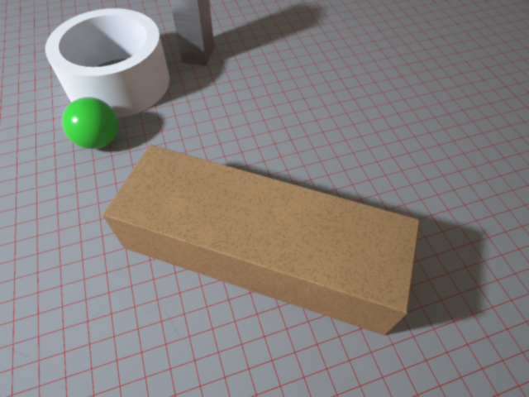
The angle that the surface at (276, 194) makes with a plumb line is 90 degrees.
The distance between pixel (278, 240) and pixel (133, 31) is 0.269 meters.
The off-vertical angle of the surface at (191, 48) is 0 degrees.
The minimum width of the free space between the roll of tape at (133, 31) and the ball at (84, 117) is 0.006 meters.
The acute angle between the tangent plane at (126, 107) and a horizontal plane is 90 degrees.
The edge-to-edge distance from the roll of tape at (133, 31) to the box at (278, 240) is 0.088 meters.
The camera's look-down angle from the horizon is 57 degrees.
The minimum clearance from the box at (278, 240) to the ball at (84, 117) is 0.056 meters.
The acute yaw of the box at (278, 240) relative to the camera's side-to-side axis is 19 degrees.
